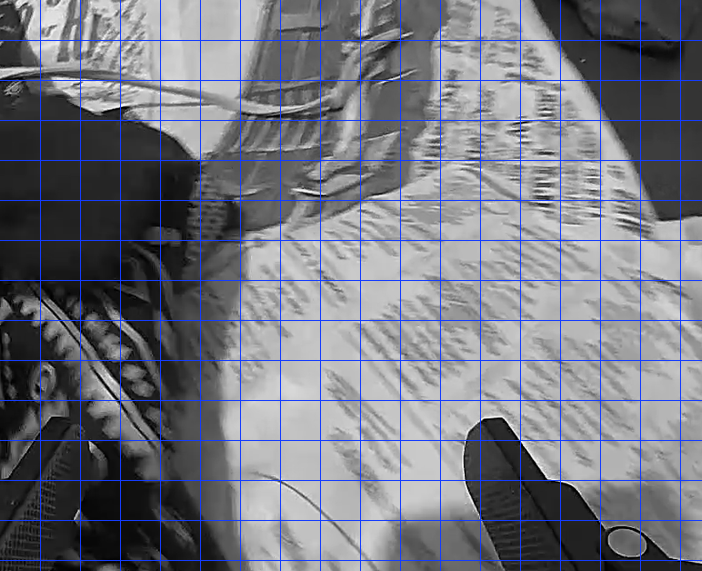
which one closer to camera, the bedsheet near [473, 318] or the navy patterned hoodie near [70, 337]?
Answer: navy patterned hoodie
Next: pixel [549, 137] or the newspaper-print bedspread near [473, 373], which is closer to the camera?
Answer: newspaper-print bedspread near [473, 373]
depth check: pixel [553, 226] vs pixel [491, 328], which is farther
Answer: pixel [553, 226]
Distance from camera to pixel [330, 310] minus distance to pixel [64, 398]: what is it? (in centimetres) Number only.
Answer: 4.5
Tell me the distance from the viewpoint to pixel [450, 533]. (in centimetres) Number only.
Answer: 13.9
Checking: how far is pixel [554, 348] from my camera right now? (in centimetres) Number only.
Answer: 17.1
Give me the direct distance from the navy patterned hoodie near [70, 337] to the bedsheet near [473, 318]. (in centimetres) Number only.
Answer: 12.4
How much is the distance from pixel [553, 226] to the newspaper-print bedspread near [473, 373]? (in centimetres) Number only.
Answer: 7.7
